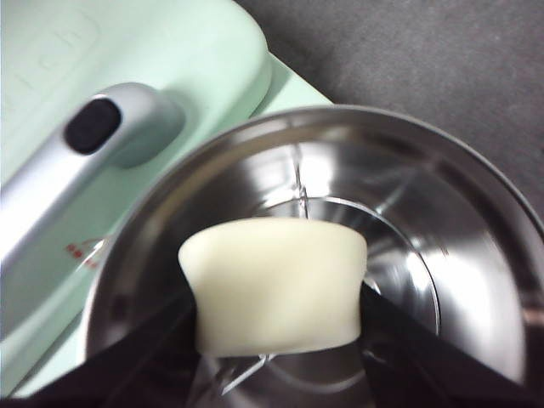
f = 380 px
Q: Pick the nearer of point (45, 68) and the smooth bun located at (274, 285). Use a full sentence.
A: Between point (45, 68) and the smooth bun located at (274, 285), the one closer to the camera is the smooth bun located at (274, 285).
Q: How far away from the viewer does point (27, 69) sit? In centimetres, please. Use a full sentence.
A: From where the picture was taken, point (27, 69) is about 18.5 cm away.
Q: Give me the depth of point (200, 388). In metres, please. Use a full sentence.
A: Along the camera's viewing axis, point (200, 388) is 0.151 m out.
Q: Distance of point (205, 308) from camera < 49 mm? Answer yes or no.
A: no
